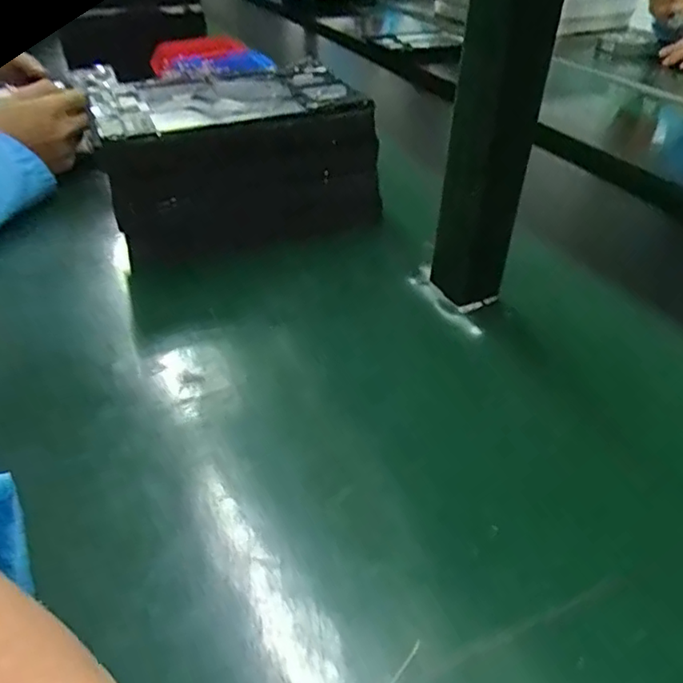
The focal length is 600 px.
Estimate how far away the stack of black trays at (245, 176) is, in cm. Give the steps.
Edge pixels: (95, 155), (379, 155)
Actual size ≈ 28.6 cm
Size in the image = 379 - 95 = 284 px
Distance from the camera = focal length * actual size / size in the image = 600 * 28.6 / 284 = 60.4 cm
